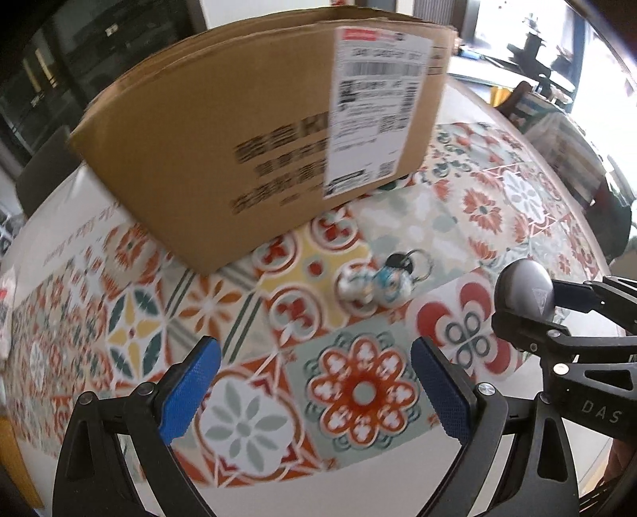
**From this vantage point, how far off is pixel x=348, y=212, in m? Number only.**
0.208

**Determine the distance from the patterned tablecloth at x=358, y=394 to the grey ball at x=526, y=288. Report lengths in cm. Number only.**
13.0

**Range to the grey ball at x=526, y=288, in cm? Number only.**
10.5

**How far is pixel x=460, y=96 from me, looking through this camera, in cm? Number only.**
30.2

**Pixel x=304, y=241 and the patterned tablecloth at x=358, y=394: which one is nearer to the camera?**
patterned tablecloth at x=358, y=394

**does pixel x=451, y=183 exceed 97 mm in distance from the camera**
Yes

